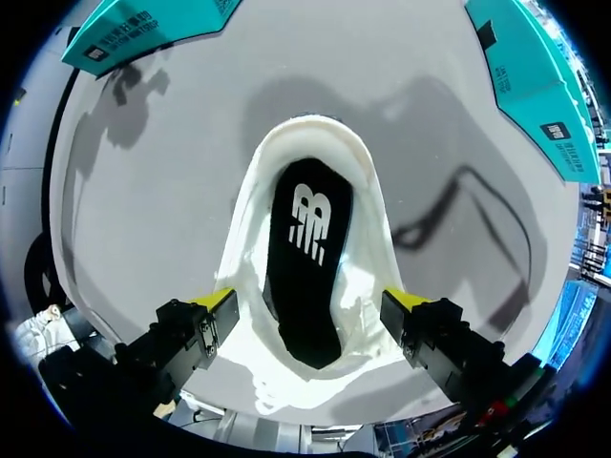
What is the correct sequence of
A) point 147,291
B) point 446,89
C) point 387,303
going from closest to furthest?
point 387,303
point 446,89
point 147,291

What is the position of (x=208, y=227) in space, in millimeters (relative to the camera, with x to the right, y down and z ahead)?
(-103, 7, 193)

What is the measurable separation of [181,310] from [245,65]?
23.3cm

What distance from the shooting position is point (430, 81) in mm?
163

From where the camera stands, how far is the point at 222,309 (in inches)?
3.38

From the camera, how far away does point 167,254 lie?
199 millimetres

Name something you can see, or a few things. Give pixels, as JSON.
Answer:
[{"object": "dark insole", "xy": [308, 258]}]

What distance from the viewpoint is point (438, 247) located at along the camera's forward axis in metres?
0.19

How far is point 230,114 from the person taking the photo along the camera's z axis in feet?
0.58

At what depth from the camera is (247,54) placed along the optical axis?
0.543ft

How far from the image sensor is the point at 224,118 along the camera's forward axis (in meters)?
0.18

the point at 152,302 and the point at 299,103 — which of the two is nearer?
the point at 299,103

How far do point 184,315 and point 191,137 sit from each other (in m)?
0.19

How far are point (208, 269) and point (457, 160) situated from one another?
30.4 cm

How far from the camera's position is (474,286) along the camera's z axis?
0.633 ft

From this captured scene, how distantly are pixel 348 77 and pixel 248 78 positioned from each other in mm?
105

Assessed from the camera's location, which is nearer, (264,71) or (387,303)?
(387,303)

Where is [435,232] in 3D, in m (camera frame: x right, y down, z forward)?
(0.137, 0.013, 0.186)
